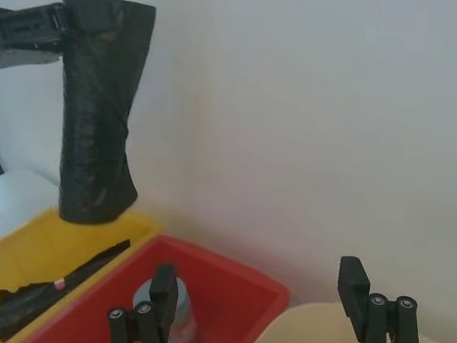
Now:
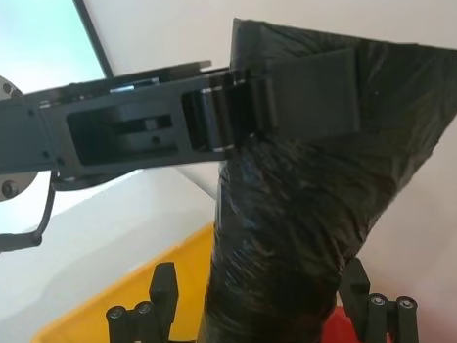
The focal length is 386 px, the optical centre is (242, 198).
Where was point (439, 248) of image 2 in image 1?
[221, 181]
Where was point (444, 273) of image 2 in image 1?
[227, 199]
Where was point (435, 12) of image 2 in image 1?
[190, 30]
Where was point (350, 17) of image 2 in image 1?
hidden
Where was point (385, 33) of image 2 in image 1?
[169, 42]
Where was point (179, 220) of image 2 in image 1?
[38, 211]
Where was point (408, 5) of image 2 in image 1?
[177, 25]
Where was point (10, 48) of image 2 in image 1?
out of view
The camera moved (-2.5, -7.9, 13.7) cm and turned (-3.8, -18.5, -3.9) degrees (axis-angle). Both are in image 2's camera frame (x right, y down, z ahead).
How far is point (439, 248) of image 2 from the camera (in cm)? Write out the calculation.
In image 1: (221, 181)
Lens distortion: small
Corrected for the turn = (221, 181) rotated by (3.8, 18.5, 3.9) degrees = (351, 157)
Disparity in y = 157 - 248 = -91 px
Pixels from centre = 157 - 198 = -41 px
Depth = (focal length * move down - pixels from centre * move ahead) / disparity = (386 * (-7.9) - (-41) * 13.7) / (-91) = (-3049.4 - (-561.7)) / (-91) = -2487.7 / (-91) = 27.3 cm
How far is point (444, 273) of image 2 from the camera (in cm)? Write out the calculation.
In image 1: (227, 199)
Lens distortion: small
Corrected for the turn = (227, 199) rotated by (3.8, 18.5, 3.9) degrees = (356, 176)
Disparity in y = 176 - 273 = -97 px
Pixels from centre = 176 - 198 = -22 px
Depth = (focal length * move down - pixels from centre * move ahead) / disparity = (386 * (-7.9) - (-22) * 13.7) / (-97) = (-3049.4 - (-301.4)) / (-97) = -2748 / (-97) = 28.3 cm
